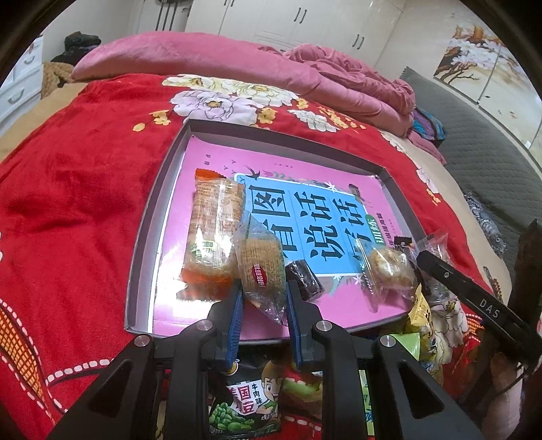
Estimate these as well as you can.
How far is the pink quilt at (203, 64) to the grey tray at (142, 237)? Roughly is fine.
roughly 51 cm
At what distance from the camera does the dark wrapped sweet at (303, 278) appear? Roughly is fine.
roughly 14 cm
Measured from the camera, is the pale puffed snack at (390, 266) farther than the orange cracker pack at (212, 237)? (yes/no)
yes
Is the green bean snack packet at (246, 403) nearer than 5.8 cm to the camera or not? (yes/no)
no
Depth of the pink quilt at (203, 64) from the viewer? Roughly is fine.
roughly 38 cm
